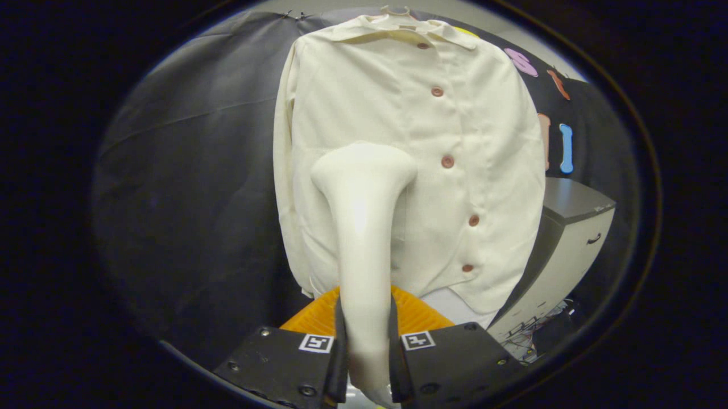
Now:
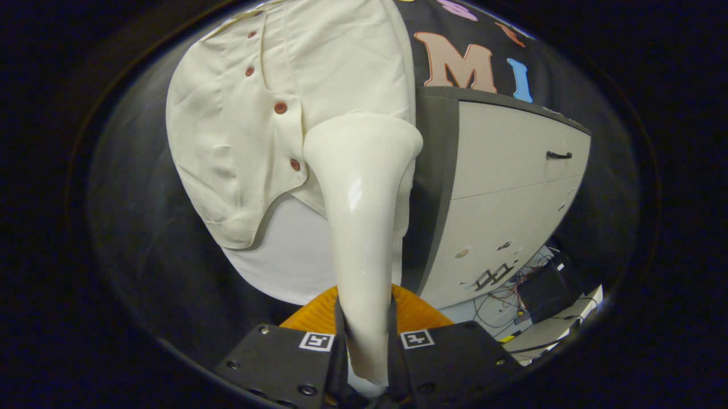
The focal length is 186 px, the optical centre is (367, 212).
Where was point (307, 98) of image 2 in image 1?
[501, 208]
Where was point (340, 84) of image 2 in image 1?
[521, 201]
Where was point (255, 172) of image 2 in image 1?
[435, 260]
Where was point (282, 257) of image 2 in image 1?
hidden
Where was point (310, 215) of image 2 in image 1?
[459, 295]
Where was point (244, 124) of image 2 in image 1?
[444, 213]
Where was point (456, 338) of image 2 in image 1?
on the gripper
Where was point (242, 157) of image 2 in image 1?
[427, 244]
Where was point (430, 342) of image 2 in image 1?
on the gripper
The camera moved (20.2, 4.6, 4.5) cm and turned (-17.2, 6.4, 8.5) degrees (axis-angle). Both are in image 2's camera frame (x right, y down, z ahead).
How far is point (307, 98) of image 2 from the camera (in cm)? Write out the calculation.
Match in image 1: (501, 208)
Lens distortion: too large to triangulate
Depth ≈ 14.9 cm
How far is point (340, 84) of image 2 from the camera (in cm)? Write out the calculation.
Match in image 1: (521, 201)
Lens distortion: too large to triangulate
Depth ≈ 14.3 cm
